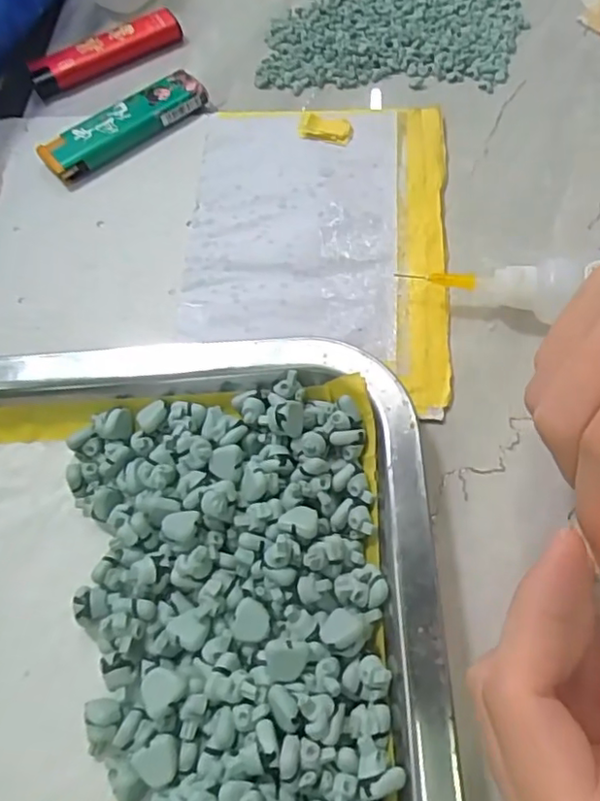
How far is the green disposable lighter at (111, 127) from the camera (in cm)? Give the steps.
Edge pixels: (49, 169), (202, 84)
True size ≈ 8.2 cm
Size in the image = sqrt((202 - 49)^2 + (169 - 84)^2) = 175 px
Focal length ≈ 620 px
Distance from the camera = focal length * true size / size in the image = 620 * 8.2 / 175 = 29.1 cm
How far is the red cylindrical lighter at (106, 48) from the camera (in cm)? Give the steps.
Edge pixels: (32, 83), (178, 21)
True size ≈ 8.1 cm
Size in the image = sqrt((178 - 32)^2 + (83 - 21)^2) = 159 px
Distance from the camera = focal length * true size / size in the image = 620 * 8.1 / 159 = 31.6 cm
